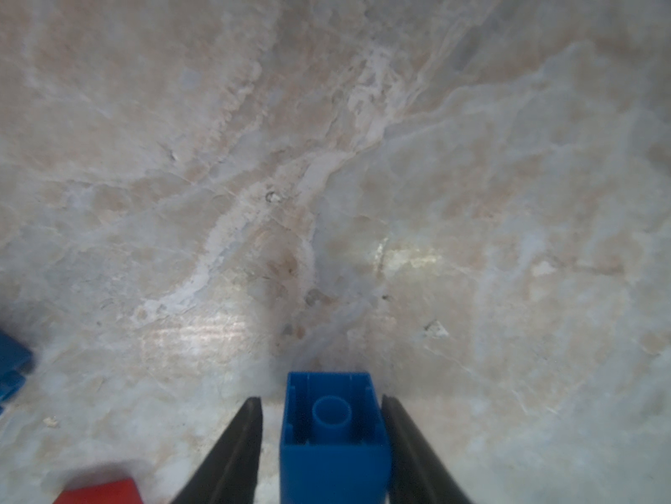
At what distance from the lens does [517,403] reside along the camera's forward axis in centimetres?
11.8

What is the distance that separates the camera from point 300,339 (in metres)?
0.105

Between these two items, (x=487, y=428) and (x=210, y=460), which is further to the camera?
(x=487, y=428)

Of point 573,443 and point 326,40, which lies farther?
point 573,443

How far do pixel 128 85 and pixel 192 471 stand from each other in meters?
0.137

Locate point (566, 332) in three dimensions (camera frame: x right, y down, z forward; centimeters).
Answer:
(8.8, 2.9, 11.2)

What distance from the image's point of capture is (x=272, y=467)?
0.117 m

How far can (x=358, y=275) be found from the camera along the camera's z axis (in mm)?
101

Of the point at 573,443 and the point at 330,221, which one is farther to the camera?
the point at 573,443

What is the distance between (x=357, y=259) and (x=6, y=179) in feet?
0.383

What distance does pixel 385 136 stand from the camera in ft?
0.298

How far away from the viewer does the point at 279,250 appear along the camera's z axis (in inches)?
3.81

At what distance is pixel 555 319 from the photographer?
11.0cm

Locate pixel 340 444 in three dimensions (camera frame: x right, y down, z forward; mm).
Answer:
(1, 56, 87)

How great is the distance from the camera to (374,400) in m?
0.094

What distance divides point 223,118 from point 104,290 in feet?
0.229

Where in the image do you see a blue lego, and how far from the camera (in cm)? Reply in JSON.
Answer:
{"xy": [334, 450], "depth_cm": 7.9}

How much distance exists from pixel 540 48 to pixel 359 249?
7.9cm
